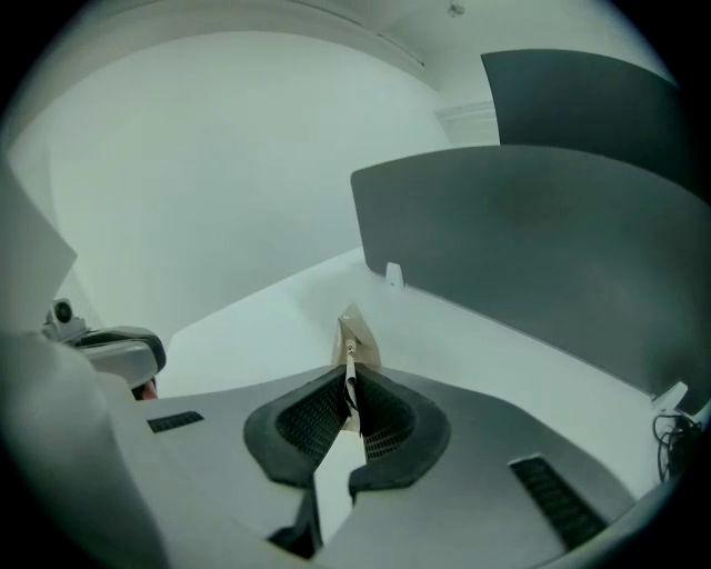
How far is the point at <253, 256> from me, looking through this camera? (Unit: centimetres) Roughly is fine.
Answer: 100
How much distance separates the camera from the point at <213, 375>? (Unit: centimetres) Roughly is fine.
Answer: 23
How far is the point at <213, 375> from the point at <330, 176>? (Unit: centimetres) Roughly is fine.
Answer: 136
